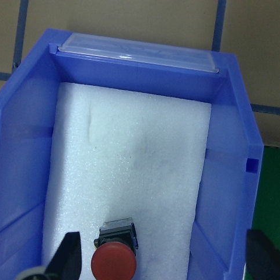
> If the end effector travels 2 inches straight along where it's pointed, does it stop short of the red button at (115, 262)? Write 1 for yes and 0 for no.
1
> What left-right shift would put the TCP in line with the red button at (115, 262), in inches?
1.3 inches to the left
